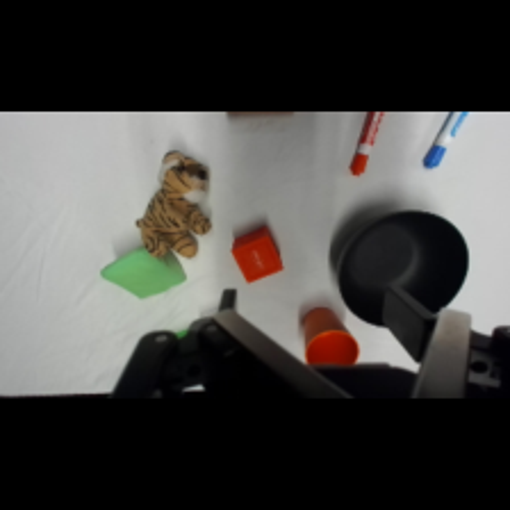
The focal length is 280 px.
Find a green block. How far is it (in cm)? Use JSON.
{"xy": [142, 274], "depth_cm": 40.1}
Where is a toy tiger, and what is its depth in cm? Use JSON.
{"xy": [169, 219], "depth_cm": 34.5}
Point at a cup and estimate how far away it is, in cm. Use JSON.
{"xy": [328, 342], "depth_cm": 45.5}
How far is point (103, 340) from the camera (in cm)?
49.8
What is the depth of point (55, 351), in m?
0.506
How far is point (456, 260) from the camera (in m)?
0.382
